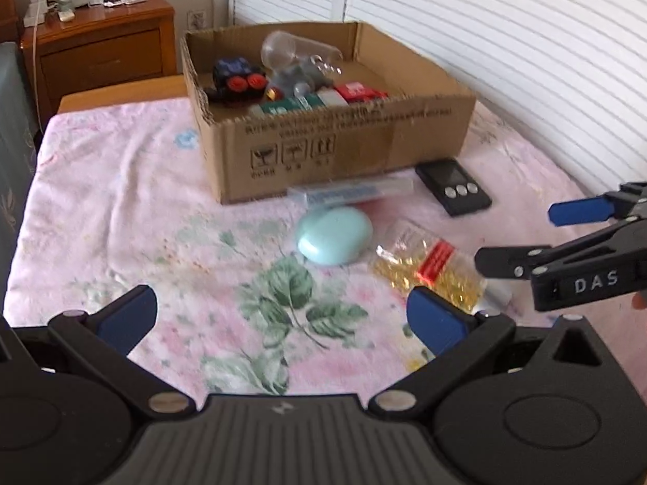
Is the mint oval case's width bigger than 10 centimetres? no
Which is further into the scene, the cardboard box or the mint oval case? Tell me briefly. Probably the cardboard box.
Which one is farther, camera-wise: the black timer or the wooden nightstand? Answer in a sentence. The wooden nightstand is the farther one.
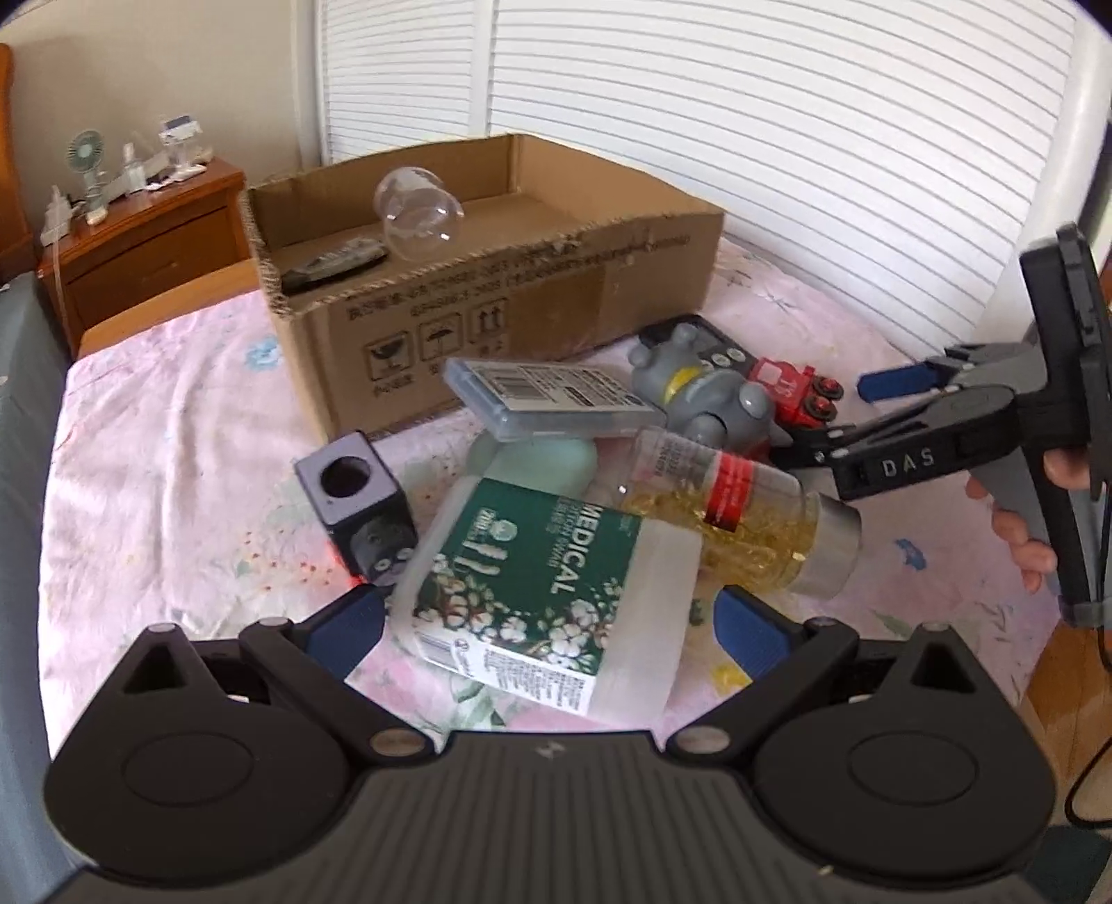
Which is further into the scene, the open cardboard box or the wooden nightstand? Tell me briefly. Probably the wooden nightstand.
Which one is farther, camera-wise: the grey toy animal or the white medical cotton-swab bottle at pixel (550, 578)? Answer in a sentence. The grey toy animal is the farther one.
